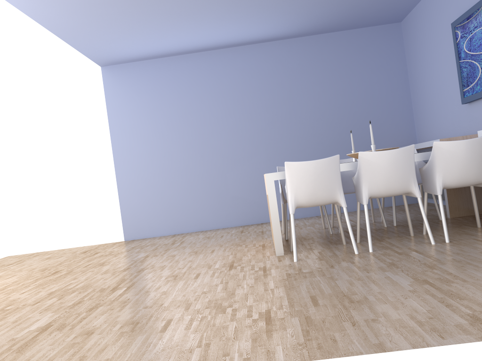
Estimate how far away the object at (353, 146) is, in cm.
442.3
